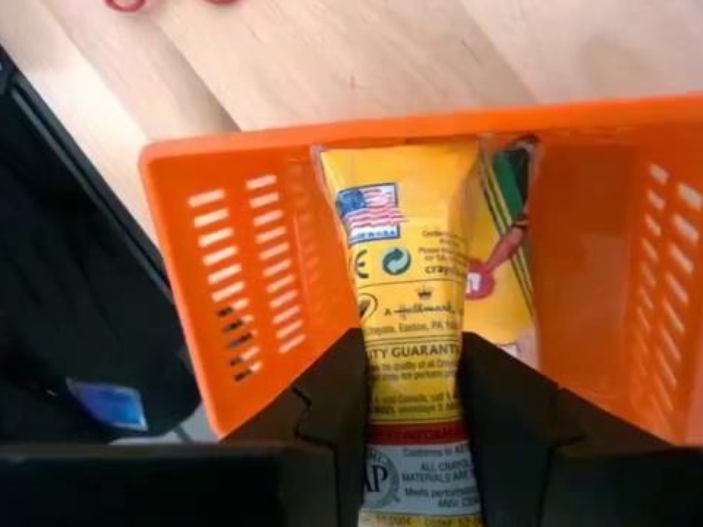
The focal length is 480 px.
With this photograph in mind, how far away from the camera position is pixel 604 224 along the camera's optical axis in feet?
0.463

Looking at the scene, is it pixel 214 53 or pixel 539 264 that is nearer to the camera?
pixel 539 264

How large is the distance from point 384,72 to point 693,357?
120mm

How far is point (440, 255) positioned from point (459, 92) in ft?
0.267

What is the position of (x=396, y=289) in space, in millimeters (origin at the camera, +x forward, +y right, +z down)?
(89, 8, 5)

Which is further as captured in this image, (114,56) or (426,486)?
(114,56)

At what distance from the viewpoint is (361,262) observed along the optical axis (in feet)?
0.299

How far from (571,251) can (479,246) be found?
0.176ft

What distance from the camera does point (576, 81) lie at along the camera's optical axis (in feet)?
0.432

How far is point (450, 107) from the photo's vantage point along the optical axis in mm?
152

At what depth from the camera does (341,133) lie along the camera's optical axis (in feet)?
0.340

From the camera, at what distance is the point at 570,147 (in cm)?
13.7

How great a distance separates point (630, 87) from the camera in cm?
12.6

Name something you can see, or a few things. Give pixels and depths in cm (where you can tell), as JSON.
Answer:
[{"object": "orange tray", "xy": [257, 249]}, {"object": "yellow packet", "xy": [410, 315], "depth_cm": 8.7}]

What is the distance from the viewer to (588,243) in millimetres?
145

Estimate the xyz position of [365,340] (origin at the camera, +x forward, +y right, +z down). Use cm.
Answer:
(8.9, 0.3, 1.4)

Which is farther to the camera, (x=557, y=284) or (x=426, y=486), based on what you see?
(x=557, y=284)

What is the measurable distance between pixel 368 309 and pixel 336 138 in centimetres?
4.0
